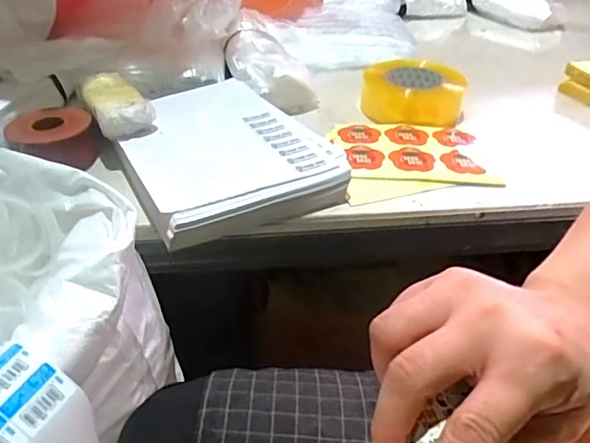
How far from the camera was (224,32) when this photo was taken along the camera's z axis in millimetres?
803

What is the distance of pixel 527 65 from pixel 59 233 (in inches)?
36.01

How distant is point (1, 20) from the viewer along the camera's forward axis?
69.9 cm

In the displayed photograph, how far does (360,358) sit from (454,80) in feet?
1.385

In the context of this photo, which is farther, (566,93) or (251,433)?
(566,93)

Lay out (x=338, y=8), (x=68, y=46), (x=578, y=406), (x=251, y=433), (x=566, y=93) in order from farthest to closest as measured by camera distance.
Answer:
(x=338, y=8), (x=566, y=93), (x=68, y=46), (x=251, y=433), (x=578, y=406)

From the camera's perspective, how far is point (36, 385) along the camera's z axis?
29.5cm

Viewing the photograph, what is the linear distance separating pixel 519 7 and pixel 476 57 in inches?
6.05

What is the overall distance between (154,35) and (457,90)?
0.439 metres

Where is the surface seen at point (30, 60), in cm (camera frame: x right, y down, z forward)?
(-36.9, -22.5, 71.0)

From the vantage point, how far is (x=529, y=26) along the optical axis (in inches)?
41.61

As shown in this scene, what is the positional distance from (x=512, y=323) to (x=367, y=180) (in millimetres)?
377

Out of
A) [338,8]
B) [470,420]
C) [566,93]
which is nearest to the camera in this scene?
[470,420]

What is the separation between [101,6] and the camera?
76.5cm

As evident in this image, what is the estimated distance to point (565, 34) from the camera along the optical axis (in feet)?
3.463

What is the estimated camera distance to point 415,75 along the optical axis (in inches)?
30.56

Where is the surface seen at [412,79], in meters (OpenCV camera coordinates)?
(0.170, -0.207, 0.776)

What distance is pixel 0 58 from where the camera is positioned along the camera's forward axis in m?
0.659

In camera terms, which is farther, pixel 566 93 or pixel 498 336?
pixel 566 93

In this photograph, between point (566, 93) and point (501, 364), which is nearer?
point (501, 364)

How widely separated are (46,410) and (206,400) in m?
0.099

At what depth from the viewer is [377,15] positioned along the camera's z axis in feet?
3.352

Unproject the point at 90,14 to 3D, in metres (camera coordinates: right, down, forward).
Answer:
(-0.308, -0.312, 0.771)
